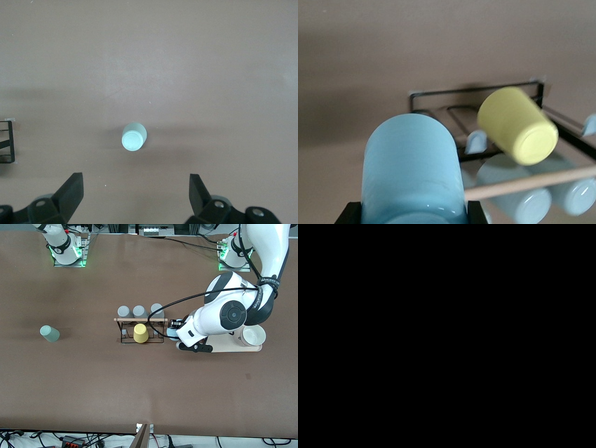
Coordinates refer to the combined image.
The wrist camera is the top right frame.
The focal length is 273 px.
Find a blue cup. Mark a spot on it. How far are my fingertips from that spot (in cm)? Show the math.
Where the fingertips would meet: at (414, 213), depth ~ 16.4 cm
Blue cup: at (410, 196), depth ~ 13.1 cm
Ahead = object depth - fingertip depth = 13.1 - 16.4 = -3.3 cm
Right of the fingertips ~ 0.0 cm
Down from the fingertips ~ -2.1 cm
Total distance = sqrt(ahead**2 + right**2 + down**2) = sqrt((-3.3)**2 + 0.0**2 + (-2.1)**2) = 3.9 cm
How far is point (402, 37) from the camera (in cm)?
38.7
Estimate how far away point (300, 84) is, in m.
0.37
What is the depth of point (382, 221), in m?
0.13
